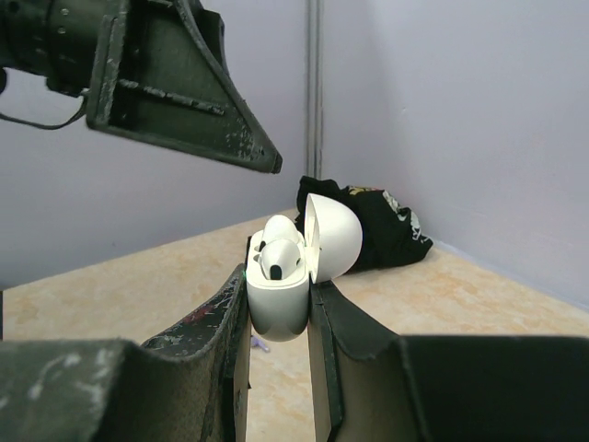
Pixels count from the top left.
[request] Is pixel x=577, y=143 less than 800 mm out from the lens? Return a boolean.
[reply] true
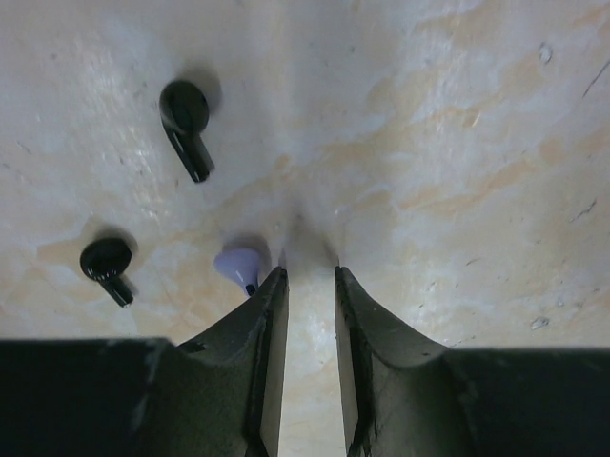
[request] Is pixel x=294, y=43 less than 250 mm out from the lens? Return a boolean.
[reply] true
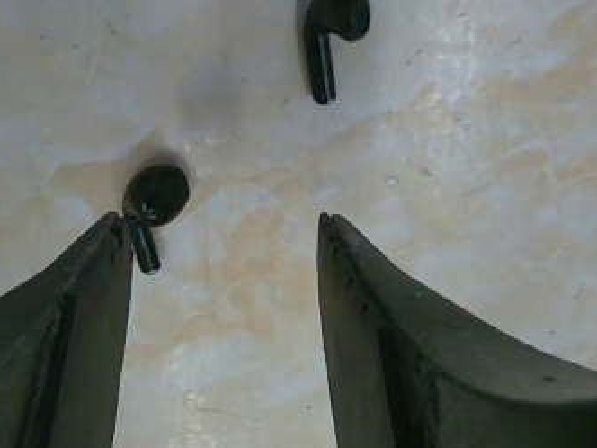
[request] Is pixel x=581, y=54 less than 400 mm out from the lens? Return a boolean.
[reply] true
